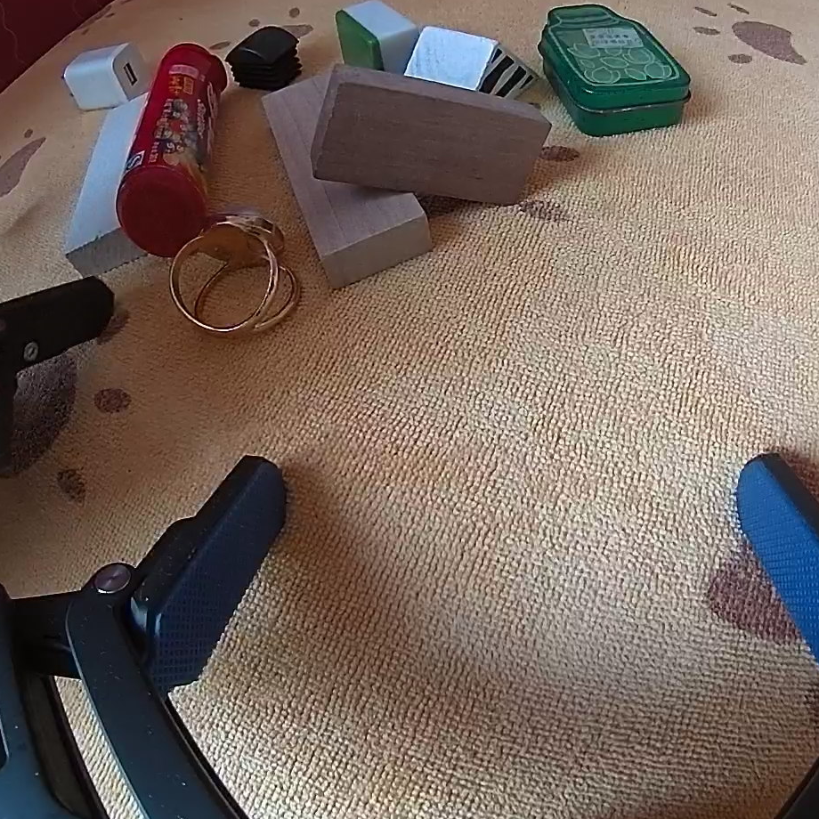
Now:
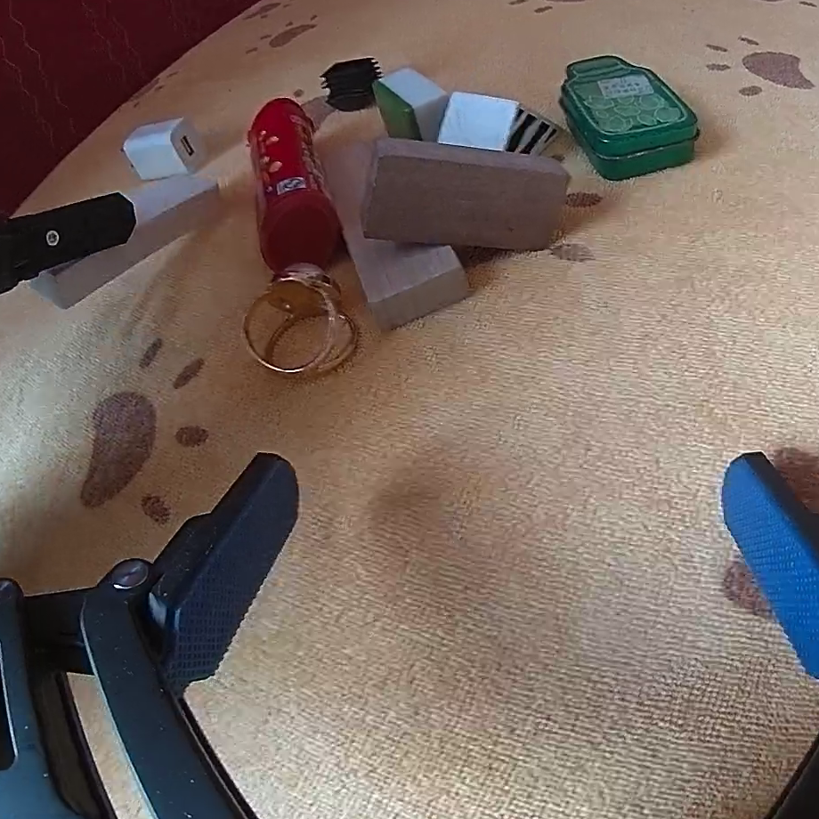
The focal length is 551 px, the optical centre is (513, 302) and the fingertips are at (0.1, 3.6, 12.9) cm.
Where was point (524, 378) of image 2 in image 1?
[489, 351]
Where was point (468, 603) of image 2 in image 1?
[421, 610]
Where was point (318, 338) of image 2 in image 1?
[255, 292]
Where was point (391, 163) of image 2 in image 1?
[352, 92]
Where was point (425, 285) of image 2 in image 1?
[382, 236]
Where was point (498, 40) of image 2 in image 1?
out of view
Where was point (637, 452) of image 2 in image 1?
[615, 444]
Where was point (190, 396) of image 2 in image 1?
[113, 354]
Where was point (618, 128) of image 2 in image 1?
[604, 80]
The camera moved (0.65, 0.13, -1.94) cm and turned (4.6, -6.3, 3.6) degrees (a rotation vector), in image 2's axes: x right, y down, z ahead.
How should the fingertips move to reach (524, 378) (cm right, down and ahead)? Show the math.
Same point in image 1: (489, 351)
Lens distortion: small
With the camera's turn undone = (489, 351) rotated by (-4.6, 6.3, -3.6) degrees = (554, 396)
Shift in x = 554 - 524 = 30 px
Pixels from centre = 554 - 513 = 41 px
Depth = (focal length × move right - pixels from centre × move ahead) / shift = (551 × 0.65 - 41 × (-1.94)) / 30 = (358.15 - (-79.54)) / 30 = 437.69 / 30 = 14.6 cm
Right of the camera = (x - centre x) × depth / focal length = (524 - 513) × 14.6 / 551 = 0.3 cm
Down from the camera = (y - centre y) × depth / focal length = (378 - 302) × 14.6 / 551 = 2.0 cm
From the fingertips = (right, down, depth) - fingertips = (0.3, 2.0, 14.6) - (0.1, 3.6, 12.9) = (0.2, -1.6, 1.7) cm
Is that point where the fingertips would close? no
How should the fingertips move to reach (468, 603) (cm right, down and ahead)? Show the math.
Same point in image 1: (421, 610)
Lens distortion: large, but it mostly cancels out here
With the camera's turn undone = (421, 610) rotated by (-4.6, 6.3, -3.6) degrees = (501, 671)
Shift in y = 671 - 603 = 68 px
Pixels from centre = 671 - 302 = 369 px
Depth = (focal length × move down - pixels from centre × move ahead) / shift = (551 × 0.13 - 369 × (-1.94)) / 68 = (71.63 - (-715.86)) / 68 = 787.49 / 68 = 11.6 cm
Right of the camera ≈ -1.1 cm
Down from the camera ≈ 7.1 cm
From the fingertips = (right, down, depth) - fingertips = (-1.1, 7.1, 11.6) - (0.1, 3.6, 12.9) = (-1.2, 3.5, -1.3) cm
Is that point where the fingertips would close? no
